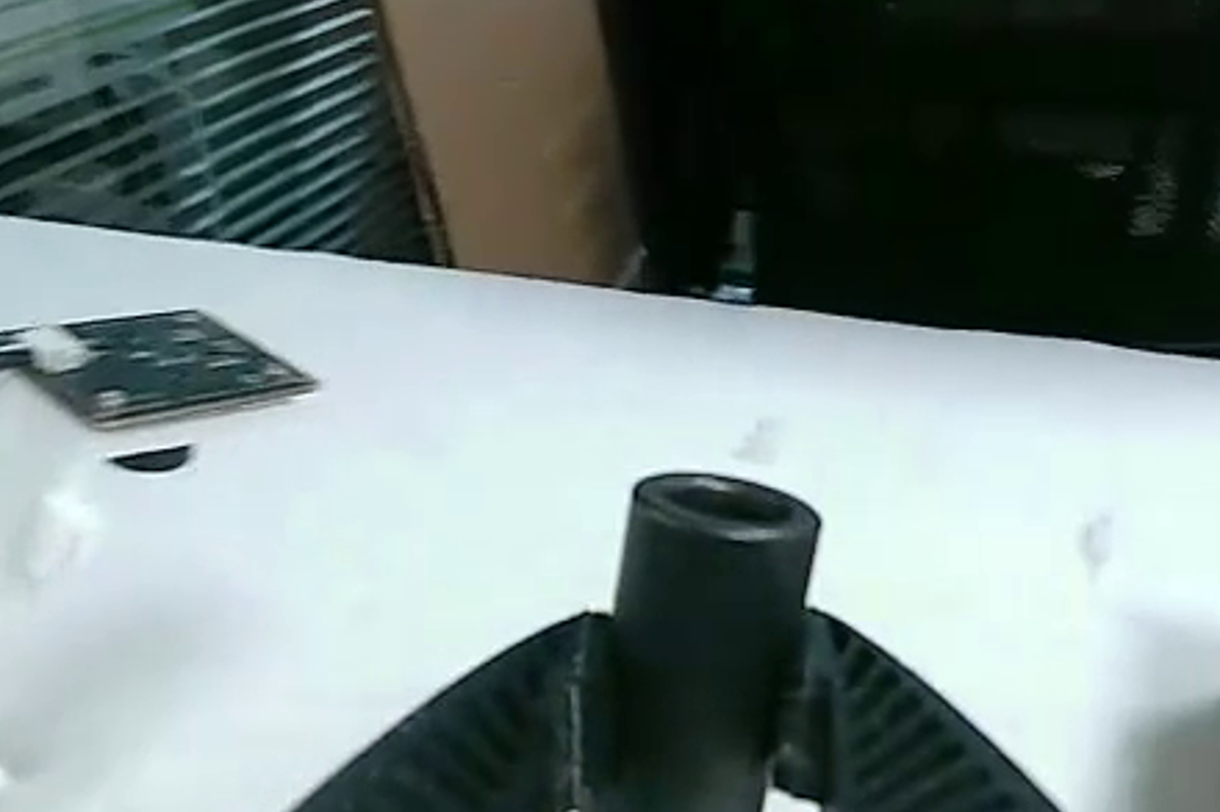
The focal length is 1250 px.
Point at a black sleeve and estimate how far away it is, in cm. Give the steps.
Pixel: (713, 558)
Endpoints: (578, 663), (802, 684)
Size in the image = √((802 - 578)² + (684 - 663)²) = 225 px
Physical size ≈ 2.3 cm
Distance from the camera = focal length · physical size / size in the image = 1250 · 2.3 / 225 = 12.8 cm
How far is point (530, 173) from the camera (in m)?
1.32
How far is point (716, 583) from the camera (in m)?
0.12
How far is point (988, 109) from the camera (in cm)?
55.7
